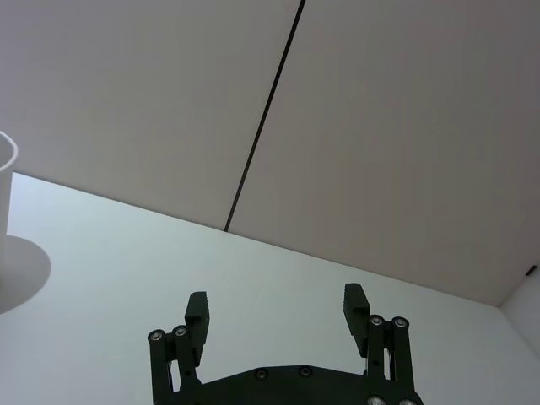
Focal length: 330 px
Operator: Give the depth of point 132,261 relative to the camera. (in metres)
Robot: 0.313m.
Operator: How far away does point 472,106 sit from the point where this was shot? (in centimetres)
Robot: 31.8cm.
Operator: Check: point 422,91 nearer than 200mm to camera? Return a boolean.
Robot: False
